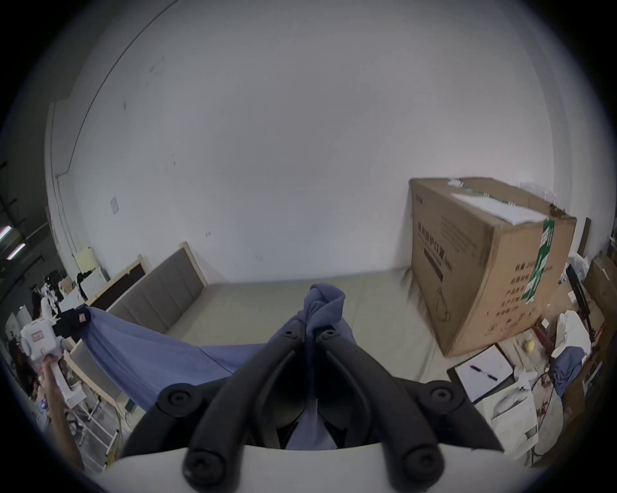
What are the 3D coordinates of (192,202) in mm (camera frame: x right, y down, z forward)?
(-770, -296, 1046)

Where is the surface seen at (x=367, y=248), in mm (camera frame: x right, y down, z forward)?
(328, 7, 982)

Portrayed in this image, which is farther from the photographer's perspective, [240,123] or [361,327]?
[240,123]

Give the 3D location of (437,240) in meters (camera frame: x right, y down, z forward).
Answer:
(0.482, -0.025, 0.576)

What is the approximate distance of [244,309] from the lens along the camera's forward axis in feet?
3.19

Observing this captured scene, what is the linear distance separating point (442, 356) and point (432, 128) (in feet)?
3.22

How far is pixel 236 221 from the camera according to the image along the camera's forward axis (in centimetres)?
105.4

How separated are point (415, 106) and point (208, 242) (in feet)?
4.86

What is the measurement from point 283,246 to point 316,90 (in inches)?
34.14

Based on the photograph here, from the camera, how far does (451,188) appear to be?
538 mm

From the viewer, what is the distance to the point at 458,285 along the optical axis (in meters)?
0.42

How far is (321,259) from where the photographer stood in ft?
3.49

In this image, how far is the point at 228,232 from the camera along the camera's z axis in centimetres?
110.1

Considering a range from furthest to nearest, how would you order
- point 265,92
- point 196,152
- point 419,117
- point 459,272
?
point 196,152
point 265,92
point 419,117
point 459,272

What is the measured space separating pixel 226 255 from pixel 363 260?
0.90 metres

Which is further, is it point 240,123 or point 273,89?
point 240,123

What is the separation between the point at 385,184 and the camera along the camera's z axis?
0.81m

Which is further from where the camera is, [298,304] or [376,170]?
[298,304]

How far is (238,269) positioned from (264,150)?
80.7 centimetres

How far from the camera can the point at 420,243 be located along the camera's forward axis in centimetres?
77.6

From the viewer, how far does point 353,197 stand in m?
0.88

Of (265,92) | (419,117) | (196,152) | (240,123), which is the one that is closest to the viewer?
(419,117)

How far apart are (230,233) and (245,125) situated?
65.3 cm
